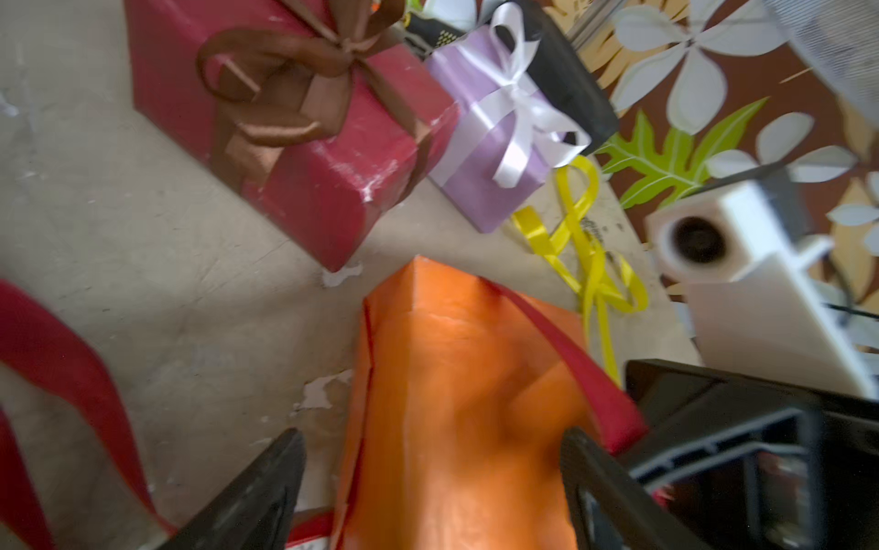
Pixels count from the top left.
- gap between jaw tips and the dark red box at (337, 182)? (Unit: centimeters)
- 11.6 centimetres
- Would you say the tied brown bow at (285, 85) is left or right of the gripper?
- Left
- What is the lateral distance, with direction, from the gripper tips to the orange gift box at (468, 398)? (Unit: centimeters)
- 1.3 centimetres right
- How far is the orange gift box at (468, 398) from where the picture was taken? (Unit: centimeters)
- 13.2 centimetres
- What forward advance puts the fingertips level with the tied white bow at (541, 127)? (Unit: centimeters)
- 22.2 centimetres
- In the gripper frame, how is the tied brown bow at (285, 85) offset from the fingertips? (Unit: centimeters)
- 7.0 centimetres left / 9.6 centimetres up / 10.2 centimetres forward
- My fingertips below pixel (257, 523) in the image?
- No
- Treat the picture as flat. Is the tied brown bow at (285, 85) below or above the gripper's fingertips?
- Above
